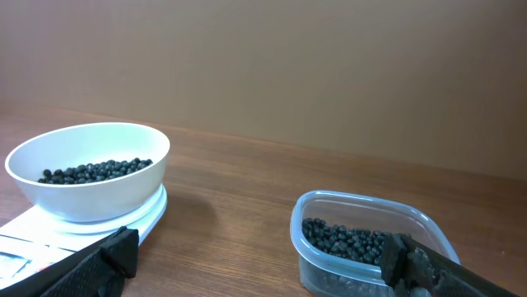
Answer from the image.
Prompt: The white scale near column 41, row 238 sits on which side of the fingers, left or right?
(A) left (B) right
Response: (A)

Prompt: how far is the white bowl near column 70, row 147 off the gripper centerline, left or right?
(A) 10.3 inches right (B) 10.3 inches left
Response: (B)

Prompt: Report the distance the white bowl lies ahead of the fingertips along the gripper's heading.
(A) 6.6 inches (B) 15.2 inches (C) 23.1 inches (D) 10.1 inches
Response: (D)

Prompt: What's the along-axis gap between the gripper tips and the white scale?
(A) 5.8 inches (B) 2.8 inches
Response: (A)

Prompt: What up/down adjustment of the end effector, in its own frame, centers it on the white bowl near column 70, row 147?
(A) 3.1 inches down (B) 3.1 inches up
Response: (A)

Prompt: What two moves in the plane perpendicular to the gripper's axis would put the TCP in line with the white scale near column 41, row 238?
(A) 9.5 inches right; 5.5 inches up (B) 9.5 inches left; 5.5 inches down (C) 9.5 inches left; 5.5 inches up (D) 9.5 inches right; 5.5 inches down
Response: (B)

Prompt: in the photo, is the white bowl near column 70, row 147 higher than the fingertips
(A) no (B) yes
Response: (B)

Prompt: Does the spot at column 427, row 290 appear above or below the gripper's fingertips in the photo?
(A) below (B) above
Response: (A)

